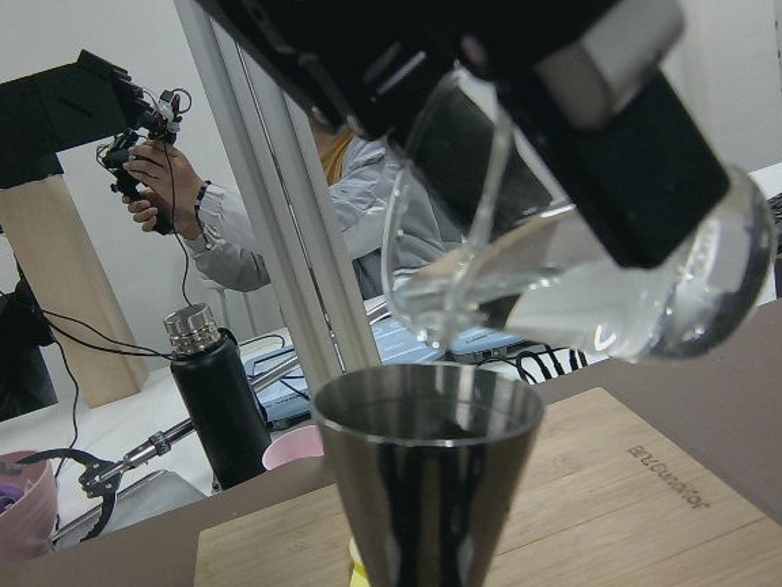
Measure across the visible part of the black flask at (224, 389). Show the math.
True size ≈ 6.5 cm
Opposite edges: (187, 406), (246, 381)
Apparent size = √((246 - 187)² + (406 - 381)²) = 64 px
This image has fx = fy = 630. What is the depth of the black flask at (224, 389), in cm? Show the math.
Distance = focal length × true size / apparent size = 630 × 6.5 / 64 = 64.0 cm
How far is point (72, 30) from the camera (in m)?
2.103
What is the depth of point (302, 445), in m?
0.629
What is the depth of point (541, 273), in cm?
17.6
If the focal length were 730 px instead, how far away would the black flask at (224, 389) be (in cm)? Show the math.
Distance = focal length × true size / apparent size = 730 × 6.5 / 64 = 74.1 cm
